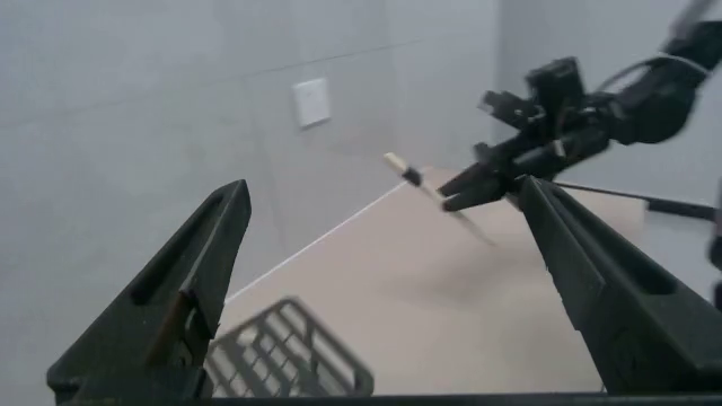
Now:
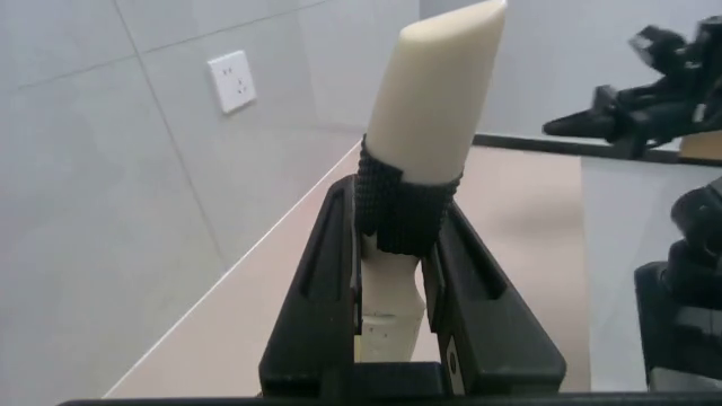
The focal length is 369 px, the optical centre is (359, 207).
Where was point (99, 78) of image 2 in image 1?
[215, 89]
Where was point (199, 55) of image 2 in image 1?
[291, 80]
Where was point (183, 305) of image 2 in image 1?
[246, 278]
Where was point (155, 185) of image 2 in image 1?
[240, 175]
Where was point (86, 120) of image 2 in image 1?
[201, 118]
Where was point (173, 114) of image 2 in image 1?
[262, 122]
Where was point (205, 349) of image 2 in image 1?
[257, 314]
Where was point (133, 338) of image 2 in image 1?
hidden
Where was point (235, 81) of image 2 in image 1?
[315, 102]
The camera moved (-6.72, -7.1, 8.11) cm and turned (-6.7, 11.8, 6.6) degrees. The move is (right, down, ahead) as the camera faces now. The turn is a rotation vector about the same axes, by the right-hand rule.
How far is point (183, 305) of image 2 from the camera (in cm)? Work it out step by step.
Same point in image 1: (246, 278)
Lens distortion: small
Corrected for the turn = (246, 278) rotated by (6.7, -11.8, -6.6) degrees = (167, 256)
Disparity in y = 256 - 305 = -49 px
Pixels from centre = 256 - 207 = 49 px
Depth = (focal length * move down - pixels from centre * move ahead) / disparity = (369 * (-7.1) - 49 * 8.11) / (-49) = (-2619.9 - 397.39) / (-49) = -3017.29 / (-49) = 61.6 cm
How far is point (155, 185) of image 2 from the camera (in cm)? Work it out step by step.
Same point in image 1: (240, 175)
Lens distortion: small
Corrected for the turn = (240, 175) rotated by (6.7, -11.8, -6.6) degrees = (140, 146)
Disparity in y = 146 - 185 = -39 px
Pixels from centre = 146 - 207 = -61 px
Depth = (focal length * move down - pixels from centre * move ahead) / disparity = (369 * (-7.1) - (-61) * 8.11) / (-39) = (-2619.9 - (-494.71)) / (-39) = -2125.19 / (-39) = 54.5 cm
